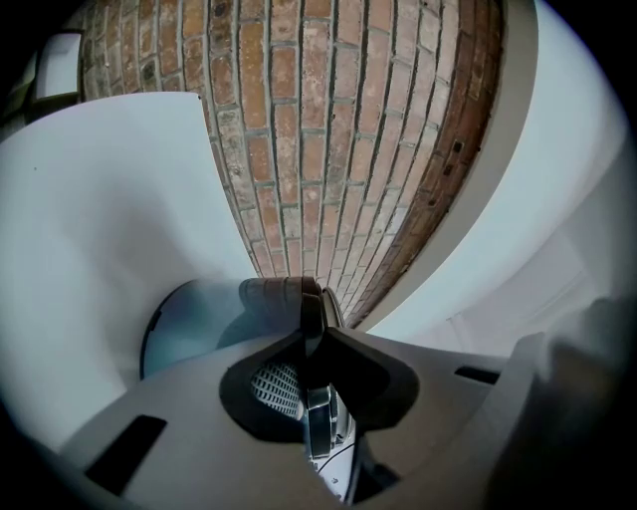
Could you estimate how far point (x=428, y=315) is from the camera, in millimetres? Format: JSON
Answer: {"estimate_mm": 1006}
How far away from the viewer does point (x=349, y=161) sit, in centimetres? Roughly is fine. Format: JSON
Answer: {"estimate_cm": 32}
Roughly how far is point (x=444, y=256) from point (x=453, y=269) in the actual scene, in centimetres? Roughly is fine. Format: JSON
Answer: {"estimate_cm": 12}
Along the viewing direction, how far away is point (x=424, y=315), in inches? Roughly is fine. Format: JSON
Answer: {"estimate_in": 38}
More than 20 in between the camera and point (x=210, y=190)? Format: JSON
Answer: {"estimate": false}
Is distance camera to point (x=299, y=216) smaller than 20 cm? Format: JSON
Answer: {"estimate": false}
